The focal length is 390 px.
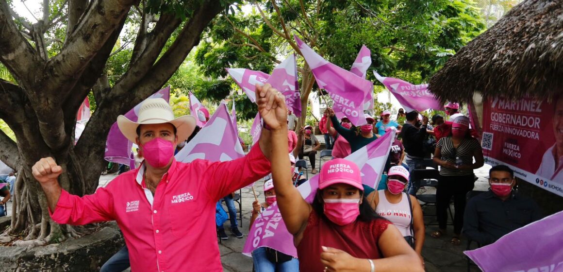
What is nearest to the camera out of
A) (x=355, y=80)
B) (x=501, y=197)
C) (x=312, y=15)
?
(x=501, y=197)

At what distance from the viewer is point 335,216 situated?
2035 millimetres

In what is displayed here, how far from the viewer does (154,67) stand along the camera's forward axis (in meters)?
4.63

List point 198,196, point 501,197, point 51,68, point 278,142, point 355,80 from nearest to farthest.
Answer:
point 278,142
point 198,196
point 51,68
point 501,197
point 355,80

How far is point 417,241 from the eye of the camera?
12.1 ft

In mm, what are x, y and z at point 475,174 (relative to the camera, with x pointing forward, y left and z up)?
(10516, -5270, -1033)

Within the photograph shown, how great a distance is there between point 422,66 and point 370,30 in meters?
3.86

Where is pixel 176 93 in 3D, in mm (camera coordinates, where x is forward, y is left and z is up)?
(14312, 3860, 1585)

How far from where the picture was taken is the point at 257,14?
1300 cm

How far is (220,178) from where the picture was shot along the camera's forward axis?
2.18 meters

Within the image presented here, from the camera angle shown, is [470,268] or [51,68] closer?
[51,68]

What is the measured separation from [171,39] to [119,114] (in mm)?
5389

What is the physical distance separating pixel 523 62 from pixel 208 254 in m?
3.60

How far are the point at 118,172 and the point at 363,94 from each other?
960 cm

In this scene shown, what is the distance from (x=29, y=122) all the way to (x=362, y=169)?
3.50 meters

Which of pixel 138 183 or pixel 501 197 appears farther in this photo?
pixel 501 197

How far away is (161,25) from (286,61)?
193cm

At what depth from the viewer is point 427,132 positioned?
313 inches

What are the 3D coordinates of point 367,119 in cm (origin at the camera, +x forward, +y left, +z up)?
(811, -180, 34)

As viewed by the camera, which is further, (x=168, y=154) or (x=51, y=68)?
(x=51, y=68)

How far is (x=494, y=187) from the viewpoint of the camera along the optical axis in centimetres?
414

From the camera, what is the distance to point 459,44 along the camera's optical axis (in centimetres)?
1103

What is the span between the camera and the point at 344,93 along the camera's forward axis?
5551 millimetres
